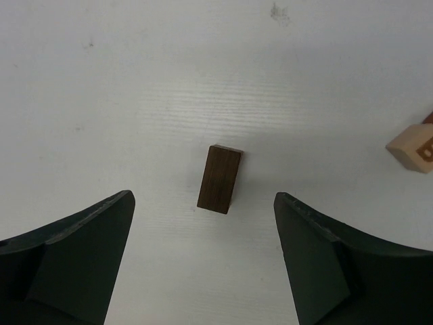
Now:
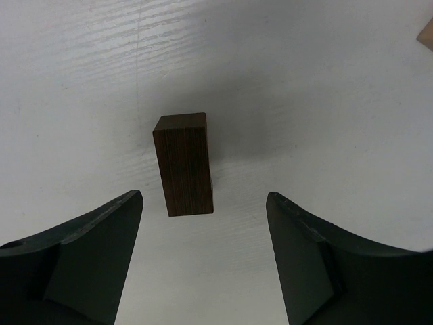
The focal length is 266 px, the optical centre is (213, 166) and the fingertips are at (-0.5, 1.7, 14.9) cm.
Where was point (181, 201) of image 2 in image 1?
[209, 196]
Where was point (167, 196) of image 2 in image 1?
[202, 190]
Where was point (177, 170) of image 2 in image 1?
[215, 175]
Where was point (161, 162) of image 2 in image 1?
[207, 167]
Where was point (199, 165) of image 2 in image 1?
[230, 176]
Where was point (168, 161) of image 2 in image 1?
[211, 167]
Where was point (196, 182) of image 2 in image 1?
[224, 186]
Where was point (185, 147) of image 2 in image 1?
[225, 162]
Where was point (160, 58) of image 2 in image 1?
[228, 111]
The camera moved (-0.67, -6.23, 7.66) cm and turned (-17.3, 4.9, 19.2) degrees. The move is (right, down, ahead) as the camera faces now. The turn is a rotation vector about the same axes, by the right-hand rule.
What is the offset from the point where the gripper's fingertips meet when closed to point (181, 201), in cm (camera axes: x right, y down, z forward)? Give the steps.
Match in image 1: (209, 196)
Lens distortion: small
Corrected for the turn = (209, 196) rotated by (17.3, -4.9, -19.2) degrees = (183, 120)
Shift in y = 120 - 201 = -81 px
Pixels from centre = 120 - 166 = -46 px
Depth = (focal length · move down - pixels from centre · move ahead) / shift = (266 · (-6.23) - (-46) · 7.66) / (-81) = (-1657.18 - (-352.36)) / (-81) = -1304.82 / (-81) = 16.1 cm
Right of the camera = (x - centre x) · depth / focal length = (181 - 213) · 16.1 / 266 = -1.9 cm
Down from the camera = (y - centre y) · depth / focal length = (201 - 166) · 16.1 / 266 = 2.1 cm
Offset = (right, down, depth) - fingertips = (-1.9, 2.1, 16.1) - (-0.5, 1.7, 14.9) = (-1.4, 0.4, 1.2) cm
Between the fingers? maybe
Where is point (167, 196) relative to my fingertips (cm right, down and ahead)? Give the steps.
Match in image 1: (202, 190)
Lens distortion: small
Corrected for the turn = (202, 190) rotated by (17.3, -4.9, -19.2) degrees = (174, 116)
Shift in y = 116 - 196 = -80 px
Pixels from centre = 116 - 166 = -50 px
Depth = (focal length · move down - pixels from centre · move ahead) / shift = (266 · (-6.23) - (-50) · 7.66) / (-80) = (-1657.18 - (-383)) / (-80) = -1274.18 / (-80) = 15.9 cm
Right of the camera = (x - centre x) · depth / focal length = (167 - 213) · 15.9 / 266 = -2.7 cm
Down from the camera = (y - centre y) · depth / focal length = (196 - 166) · 15.9 / 266 = 1.8 cm
Offset = (right, down, depth) - fingertips = (-2.7, 1.8, 15.9) - (-0.5, 1.7, 14.9) = (-2.2, 0.1, 1.0) cm
Between the fingers? maybe
